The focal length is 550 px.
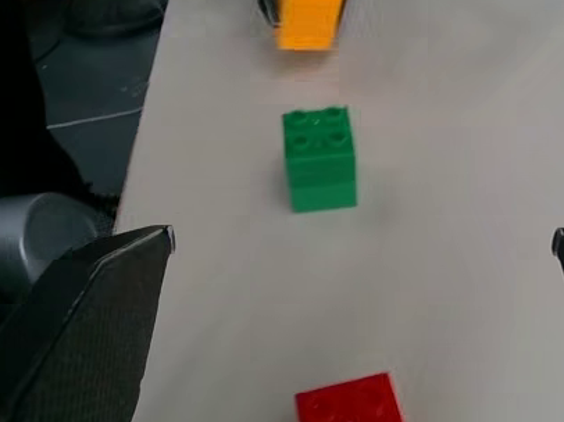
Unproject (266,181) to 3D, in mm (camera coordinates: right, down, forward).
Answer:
(-8, -15, 278)

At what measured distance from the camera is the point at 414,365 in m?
0.21

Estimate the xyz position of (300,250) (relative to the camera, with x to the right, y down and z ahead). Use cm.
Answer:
(0.9, 1.8, 25.0)

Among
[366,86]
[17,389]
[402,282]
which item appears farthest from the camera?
[366,86]

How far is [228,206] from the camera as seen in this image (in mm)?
271

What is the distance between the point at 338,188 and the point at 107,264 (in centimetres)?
17.7

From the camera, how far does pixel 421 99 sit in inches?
11.81

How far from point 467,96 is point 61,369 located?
27.9cm

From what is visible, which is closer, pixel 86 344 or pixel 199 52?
pixel 86 344

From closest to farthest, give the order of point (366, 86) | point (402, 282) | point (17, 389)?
point (17, 389) → point (402, 282) → point (366, 86)

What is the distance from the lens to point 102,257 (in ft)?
0.26

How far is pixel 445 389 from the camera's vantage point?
0.20 meters

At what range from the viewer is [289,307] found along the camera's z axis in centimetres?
23.1

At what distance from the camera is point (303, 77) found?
324 mm

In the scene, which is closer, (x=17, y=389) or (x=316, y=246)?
(x=17, y=389)

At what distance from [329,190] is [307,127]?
0.03 m

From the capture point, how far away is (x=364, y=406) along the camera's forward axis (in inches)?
6.72

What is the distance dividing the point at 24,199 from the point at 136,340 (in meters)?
0.37

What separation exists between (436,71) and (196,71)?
14.6 cm

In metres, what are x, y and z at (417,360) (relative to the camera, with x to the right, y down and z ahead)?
(0.052, 0.057, 0.207)

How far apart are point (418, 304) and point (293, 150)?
8.3 cm

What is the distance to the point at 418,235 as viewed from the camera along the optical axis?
0.25 m

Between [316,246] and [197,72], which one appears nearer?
[316,246]
